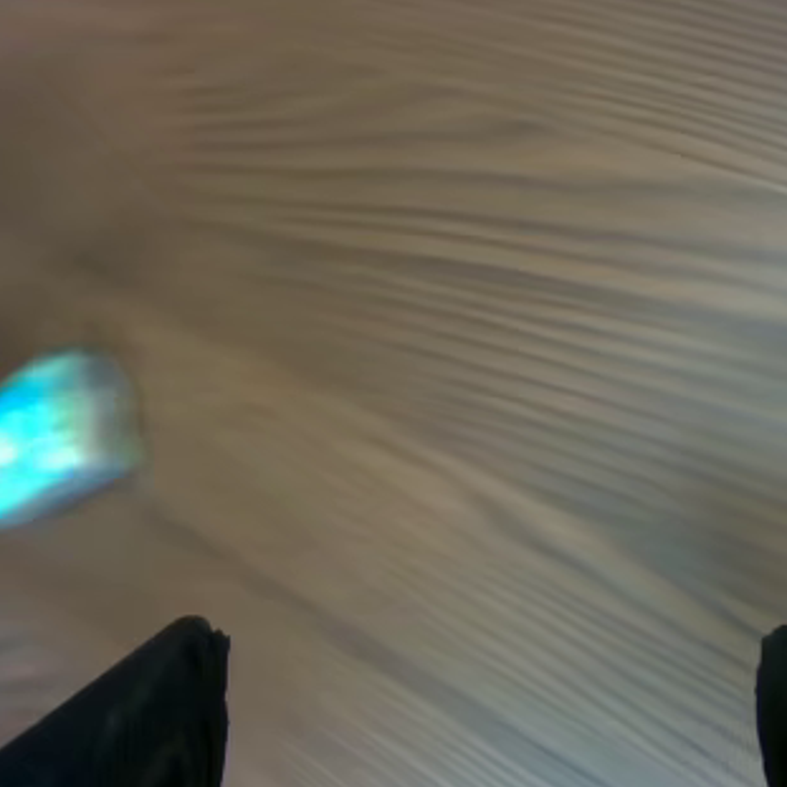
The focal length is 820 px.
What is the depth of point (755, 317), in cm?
25.2
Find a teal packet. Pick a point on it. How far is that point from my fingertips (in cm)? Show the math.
Where the fingertips would meet: at (509, 665), depth: about 9.5 cm
Teal packet: at (39, 444), depth: about 32.8 cm
Ahead = object depth - fingertip depth = 32.8 - 9.5 = 23.3 cm
Right of the fingertips: about -19.0 cm
Down from the fingertips: about -0.2 cm
Distance = sqrt(ahead^2 + right^2 + down^2) = sqrt(23.3^2 + (-19.0)^2 + (-0.2)^2) = 30.1 cm
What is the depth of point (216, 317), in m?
0.333
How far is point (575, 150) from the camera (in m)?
0.278
